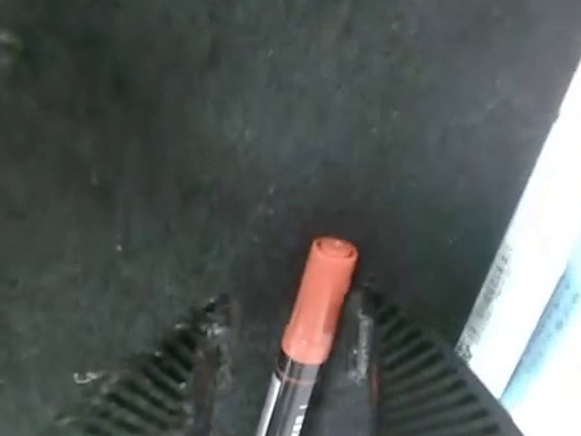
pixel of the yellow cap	not found
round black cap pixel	not in this picture
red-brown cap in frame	yes
